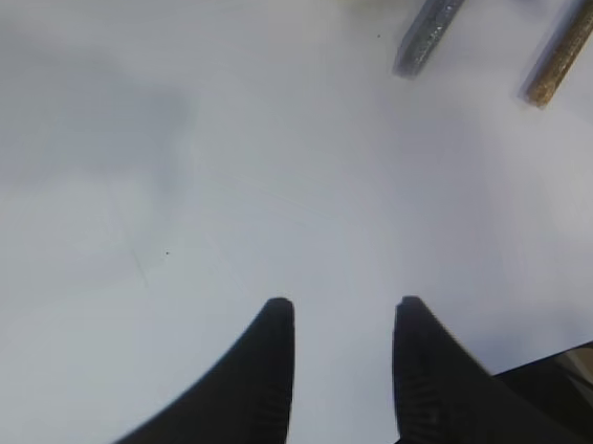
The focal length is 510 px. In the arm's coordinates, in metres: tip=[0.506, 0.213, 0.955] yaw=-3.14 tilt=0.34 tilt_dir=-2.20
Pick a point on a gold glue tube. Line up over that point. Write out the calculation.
Gold glue tube: at (562, 58)
Spot straight below the gripper: (277, 220)
Gap right in the image: about 0.178 m
Gap up in the image: about 0.101 m
Image right, in the arm's axes = (cos(yaw), sin(yaw)) = (cos(-3.14), sin(-3.14)) = (-1.000, -0.002)
Image up, in the arm's axes = (-sin(yaw), cos(yaw)) = (0.002, -1.000)
Move = gap right * image right + gap up * image up = 0.178 * (-1.000, -0.002) + 0.101 * (0.002, -1.000) = (-0.178, -0.101) m
Target = tip + move = (0.506, 0.213) + (-0.178, -0.101) = (0.328, 0.112) m
Length of the move = sqrt((-0.178)^2 + (-0.101)^2) = 0.205 m
Lined up before moving (within 0.02 m)? 0.205 >= 0.02, so no
